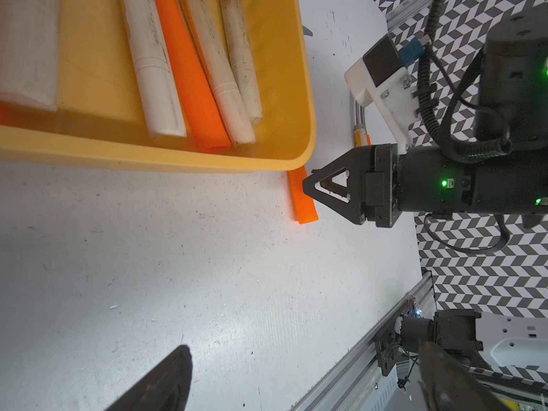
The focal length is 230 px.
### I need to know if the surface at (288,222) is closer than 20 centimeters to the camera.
no

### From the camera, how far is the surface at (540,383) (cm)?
47.3 centimeters

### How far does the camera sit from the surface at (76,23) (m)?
0.167 meters

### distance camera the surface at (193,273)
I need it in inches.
7.8 inches

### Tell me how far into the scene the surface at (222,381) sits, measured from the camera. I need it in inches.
7.9 inches

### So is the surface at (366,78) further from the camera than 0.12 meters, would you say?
yes

